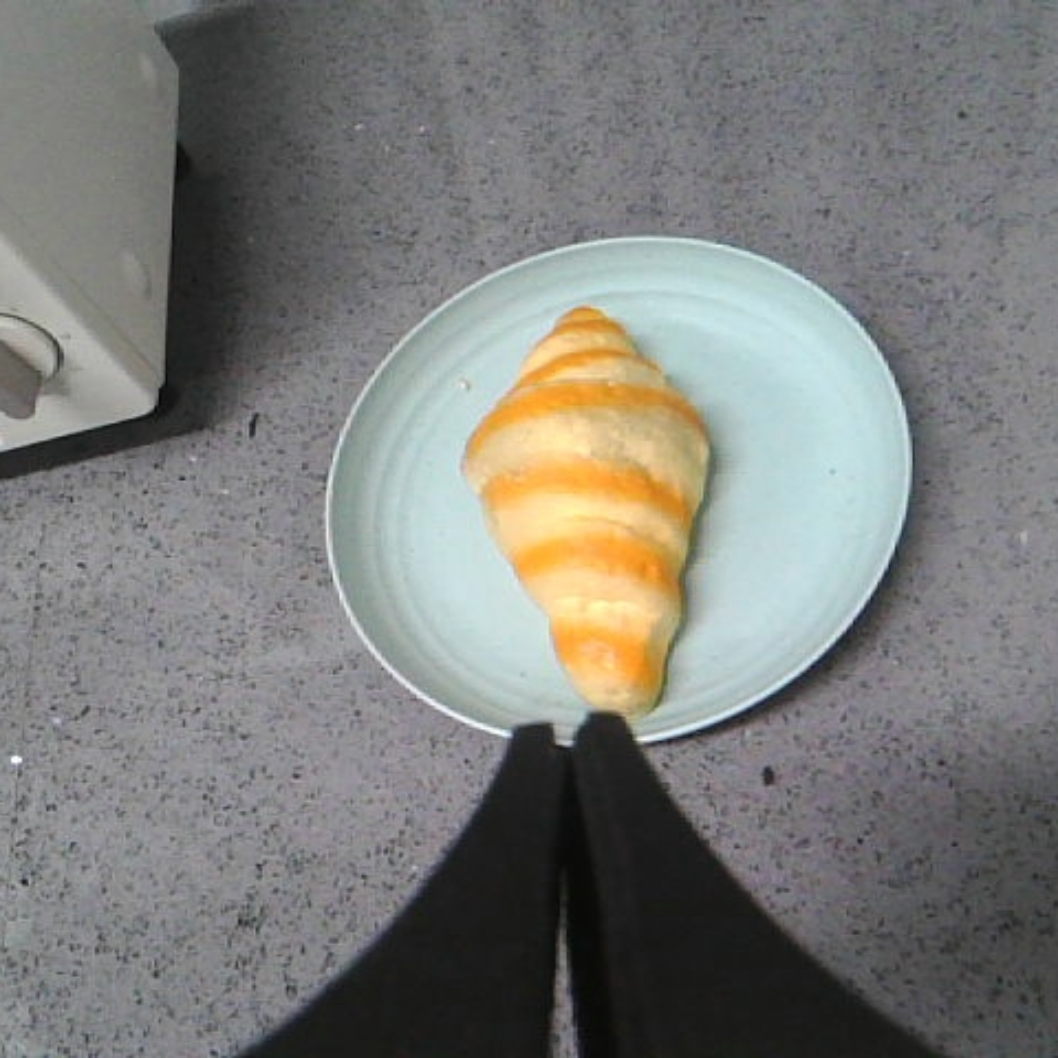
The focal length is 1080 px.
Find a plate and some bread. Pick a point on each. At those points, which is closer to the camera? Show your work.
Plate: at (790, 386), depth ≈ 38.9 cm
Bread: at (585, 463), depth ≈ 34.1 cm
Compare the depths: 34.1 < 38.9
Answer: bread
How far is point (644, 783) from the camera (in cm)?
9.7
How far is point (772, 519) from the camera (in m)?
0.366
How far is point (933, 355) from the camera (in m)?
0.388
